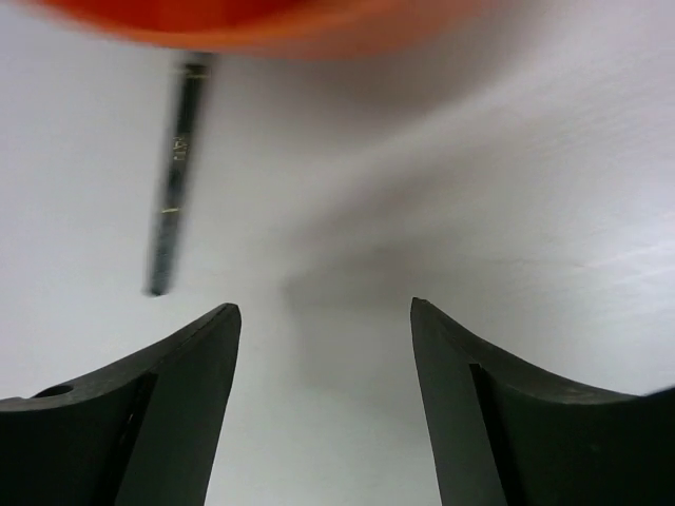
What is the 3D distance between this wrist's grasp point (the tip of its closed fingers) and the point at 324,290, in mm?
29

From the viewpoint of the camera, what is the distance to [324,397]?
20.1 cm

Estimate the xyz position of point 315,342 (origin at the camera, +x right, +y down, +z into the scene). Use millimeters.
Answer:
(-11, 39, 190)

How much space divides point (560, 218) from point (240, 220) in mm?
122

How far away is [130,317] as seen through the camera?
218mm

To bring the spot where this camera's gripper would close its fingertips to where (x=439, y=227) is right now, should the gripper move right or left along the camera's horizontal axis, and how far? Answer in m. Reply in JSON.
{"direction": "right", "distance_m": 0.042}

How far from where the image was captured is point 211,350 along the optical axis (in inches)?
4.56

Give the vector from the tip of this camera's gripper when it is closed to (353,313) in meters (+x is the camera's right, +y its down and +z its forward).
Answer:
(0.011, 0.005, 0.029)

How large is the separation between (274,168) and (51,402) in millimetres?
116

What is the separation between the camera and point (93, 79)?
17.1 centimetres

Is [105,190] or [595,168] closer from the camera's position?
[595,168]

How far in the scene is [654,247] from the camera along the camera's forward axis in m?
0.136

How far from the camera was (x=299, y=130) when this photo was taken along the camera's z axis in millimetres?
155

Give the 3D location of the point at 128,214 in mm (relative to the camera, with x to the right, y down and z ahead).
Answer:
(-98, -19, 192)

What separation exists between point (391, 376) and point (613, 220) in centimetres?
10.6

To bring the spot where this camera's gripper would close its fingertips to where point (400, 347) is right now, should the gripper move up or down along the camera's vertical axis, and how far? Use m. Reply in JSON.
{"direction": "down", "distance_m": 0.020}

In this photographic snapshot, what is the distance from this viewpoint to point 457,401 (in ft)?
0.301

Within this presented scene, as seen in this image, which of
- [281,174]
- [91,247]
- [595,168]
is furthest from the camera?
[91,247]

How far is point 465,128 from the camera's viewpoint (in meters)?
0.138

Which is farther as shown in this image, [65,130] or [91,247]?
[91,247]

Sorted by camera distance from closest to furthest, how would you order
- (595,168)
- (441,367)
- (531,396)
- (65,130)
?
1. (531,396)
2. (441,367)
3. (595,168)
4. (65,130)

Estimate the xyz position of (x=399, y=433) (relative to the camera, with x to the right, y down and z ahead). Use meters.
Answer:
(0.028, 0.084, 0.197)

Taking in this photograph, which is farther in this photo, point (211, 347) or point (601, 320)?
point (601, 320)

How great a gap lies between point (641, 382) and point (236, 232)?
16.9cm

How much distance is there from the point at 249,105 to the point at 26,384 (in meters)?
0.250

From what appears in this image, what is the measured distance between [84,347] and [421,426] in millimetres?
193

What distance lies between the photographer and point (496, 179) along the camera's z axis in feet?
0.465
